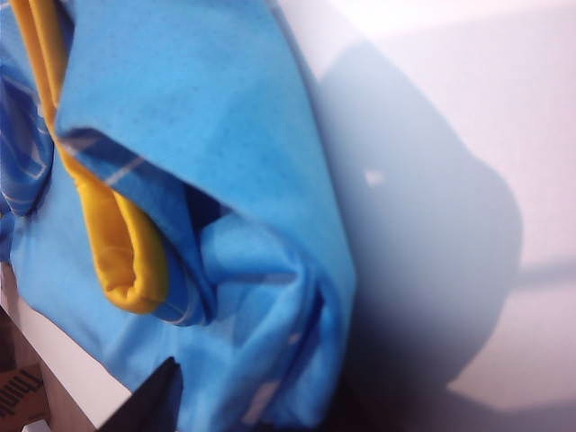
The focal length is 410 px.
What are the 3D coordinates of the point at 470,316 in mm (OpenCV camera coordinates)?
(33, 19, 76)

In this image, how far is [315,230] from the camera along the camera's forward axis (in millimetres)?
77

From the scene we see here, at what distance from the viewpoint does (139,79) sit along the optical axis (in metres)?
0.081

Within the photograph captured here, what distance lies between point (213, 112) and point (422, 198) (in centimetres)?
4.3

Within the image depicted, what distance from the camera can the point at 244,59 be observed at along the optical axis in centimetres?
8.4

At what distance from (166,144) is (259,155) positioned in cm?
1.7

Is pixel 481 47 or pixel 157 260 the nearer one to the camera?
pixel 481 47

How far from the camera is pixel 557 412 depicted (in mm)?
67

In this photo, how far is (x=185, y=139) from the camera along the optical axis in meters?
0.075

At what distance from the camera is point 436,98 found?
0.074 metres

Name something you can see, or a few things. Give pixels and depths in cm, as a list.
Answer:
- jersey (181,91): 7.9 cm

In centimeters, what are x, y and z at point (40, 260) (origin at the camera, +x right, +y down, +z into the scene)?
(-14.7, 2.7, 24.0)

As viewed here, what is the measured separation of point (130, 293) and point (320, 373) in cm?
5.0

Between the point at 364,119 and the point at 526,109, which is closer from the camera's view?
the point at 526,109

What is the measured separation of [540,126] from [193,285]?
82mm

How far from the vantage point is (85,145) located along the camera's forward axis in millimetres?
89

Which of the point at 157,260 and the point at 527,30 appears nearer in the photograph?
the point at 527,30

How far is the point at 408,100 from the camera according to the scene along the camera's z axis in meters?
0.078
